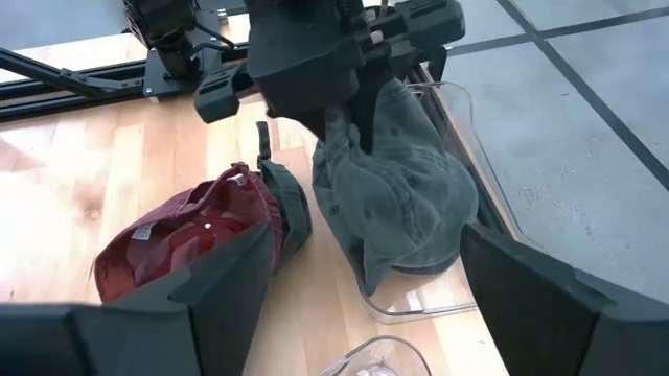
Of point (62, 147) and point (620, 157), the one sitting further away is point (620, 157).
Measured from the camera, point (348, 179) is 26.8 centimeters away.
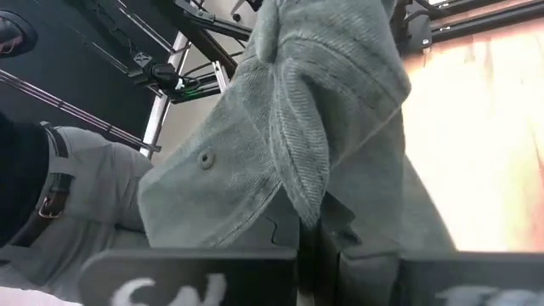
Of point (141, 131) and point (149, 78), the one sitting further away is point (141, 131).
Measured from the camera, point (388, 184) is 11.0 centimeters away.
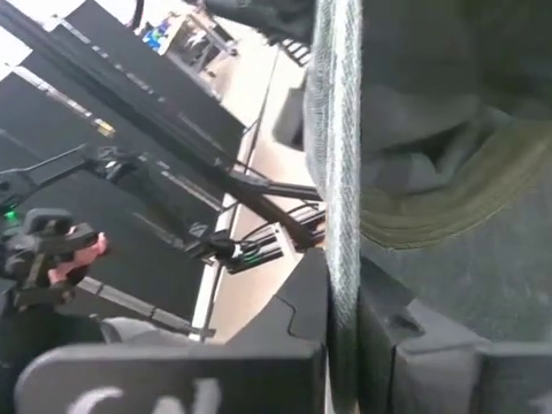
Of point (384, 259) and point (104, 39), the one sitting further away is point (104, 39).
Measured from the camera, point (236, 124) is 395.4 centimeters away.
